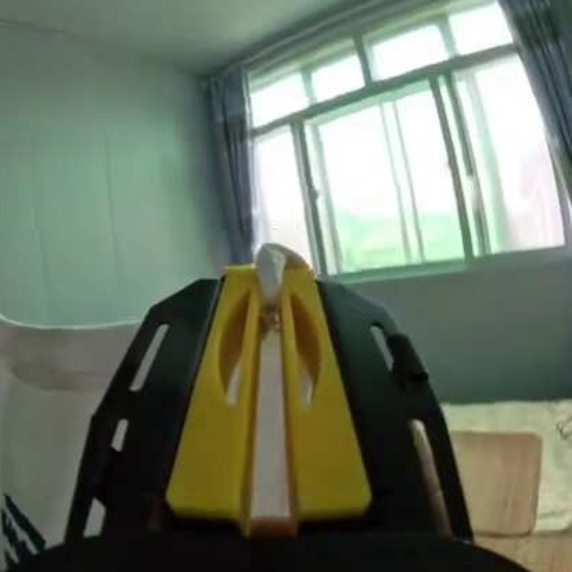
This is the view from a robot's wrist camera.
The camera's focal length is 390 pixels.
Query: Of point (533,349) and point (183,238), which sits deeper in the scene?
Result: Point (183,238).
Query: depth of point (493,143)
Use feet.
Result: 7 feet.
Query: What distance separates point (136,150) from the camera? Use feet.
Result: 9 feet.
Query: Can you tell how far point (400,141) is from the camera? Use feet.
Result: 9 feet.
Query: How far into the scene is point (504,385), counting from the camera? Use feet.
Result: 7 feet.
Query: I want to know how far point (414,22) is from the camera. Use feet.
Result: 8 feet.
